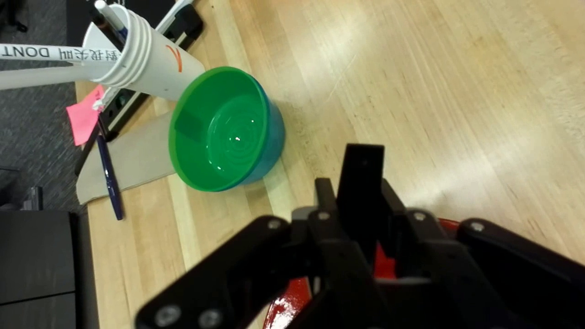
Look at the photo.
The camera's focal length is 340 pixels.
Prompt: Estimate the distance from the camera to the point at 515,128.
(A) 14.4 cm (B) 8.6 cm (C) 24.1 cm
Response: C

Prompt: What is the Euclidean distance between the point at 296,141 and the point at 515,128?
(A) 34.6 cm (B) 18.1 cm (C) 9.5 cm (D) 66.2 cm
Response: B

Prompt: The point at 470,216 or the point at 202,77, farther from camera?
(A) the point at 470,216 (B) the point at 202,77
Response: B

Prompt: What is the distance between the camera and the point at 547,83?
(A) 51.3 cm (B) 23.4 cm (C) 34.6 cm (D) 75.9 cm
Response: B

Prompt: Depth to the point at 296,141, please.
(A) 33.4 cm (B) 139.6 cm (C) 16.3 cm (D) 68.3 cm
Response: A

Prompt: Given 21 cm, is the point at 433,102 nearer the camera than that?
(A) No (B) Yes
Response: A

